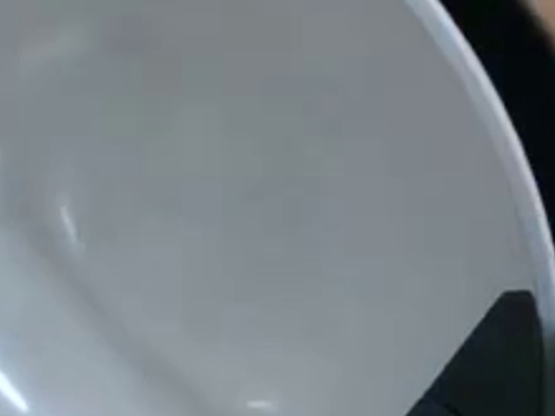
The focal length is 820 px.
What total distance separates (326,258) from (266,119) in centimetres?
2.5

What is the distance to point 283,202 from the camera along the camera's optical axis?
13.8 centimetres

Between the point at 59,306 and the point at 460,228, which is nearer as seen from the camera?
the point at 460,228

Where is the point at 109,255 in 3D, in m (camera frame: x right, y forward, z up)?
(-0.028, 0.154, -0.008)

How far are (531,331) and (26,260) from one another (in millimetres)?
100

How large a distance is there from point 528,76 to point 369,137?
0.134m

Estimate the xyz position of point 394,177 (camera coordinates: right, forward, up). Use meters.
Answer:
(0.018, 0.121, 0.004)

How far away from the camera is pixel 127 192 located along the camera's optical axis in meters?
0.150

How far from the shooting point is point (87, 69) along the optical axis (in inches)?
5.57

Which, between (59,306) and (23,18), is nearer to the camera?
(23,18)

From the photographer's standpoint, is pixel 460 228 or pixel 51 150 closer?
pixel 460 228

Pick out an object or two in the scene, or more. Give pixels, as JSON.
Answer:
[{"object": "black bowl", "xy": [525, 112]}]

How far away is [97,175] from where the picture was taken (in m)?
0.151

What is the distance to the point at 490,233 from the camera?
11.0 cm

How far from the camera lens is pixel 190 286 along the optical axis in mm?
150

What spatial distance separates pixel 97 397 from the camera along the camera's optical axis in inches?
6.22

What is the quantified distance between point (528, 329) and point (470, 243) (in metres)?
0.027

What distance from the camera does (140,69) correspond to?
13.8 cm
